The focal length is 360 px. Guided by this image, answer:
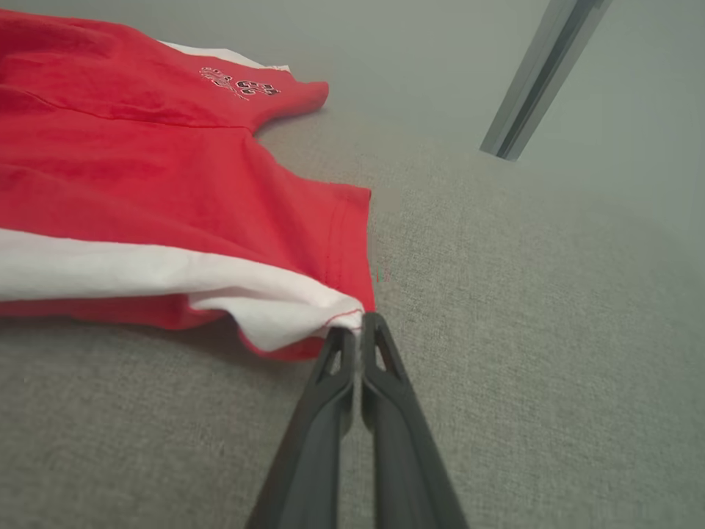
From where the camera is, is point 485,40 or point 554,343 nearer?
point 554,343

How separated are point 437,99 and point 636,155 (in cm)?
31.7

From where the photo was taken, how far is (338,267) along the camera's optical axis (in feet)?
0.565

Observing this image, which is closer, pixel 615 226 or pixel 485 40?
pixel 615 226

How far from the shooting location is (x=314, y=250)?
6.77 inches

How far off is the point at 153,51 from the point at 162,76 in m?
0.028

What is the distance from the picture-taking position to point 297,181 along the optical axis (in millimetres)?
210

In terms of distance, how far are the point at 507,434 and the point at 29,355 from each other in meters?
0.188

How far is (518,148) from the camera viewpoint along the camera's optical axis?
0.609m

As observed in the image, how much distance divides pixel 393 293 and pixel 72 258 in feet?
0.438

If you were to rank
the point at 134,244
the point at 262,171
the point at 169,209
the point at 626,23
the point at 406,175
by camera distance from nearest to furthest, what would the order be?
the point at 134,244, the point at 169,209, the point at 262,171, the point at 406,175, the point at 626,23

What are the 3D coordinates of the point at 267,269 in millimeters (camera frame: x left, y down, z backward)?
(31, 2, -135)

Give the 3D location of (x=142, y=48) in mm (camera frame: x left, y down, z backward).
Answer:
(149, -153, -265)

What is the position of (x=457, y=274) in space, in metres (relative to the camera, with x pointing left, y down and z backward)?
(-0.059, 0.006, -0.205)

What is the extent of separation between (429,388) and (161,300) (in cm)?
11.4

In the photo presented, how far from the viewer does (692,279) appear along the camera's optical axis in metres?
0.280

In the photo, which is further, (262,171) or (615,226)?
(615,226)

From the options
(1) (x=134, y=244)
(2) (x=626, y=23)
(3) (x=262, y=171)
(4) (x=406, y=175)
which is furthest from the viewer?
(2) (x=626, y=23)

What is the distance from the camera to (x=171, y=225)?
0.519 feet

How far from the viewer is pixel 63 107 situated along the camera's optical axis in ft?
0.694

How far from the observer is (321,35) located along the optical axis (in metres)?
0.577

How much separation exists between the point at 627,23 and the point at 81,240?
24.87 inches

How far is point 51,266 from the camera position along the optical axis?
12.5 cm
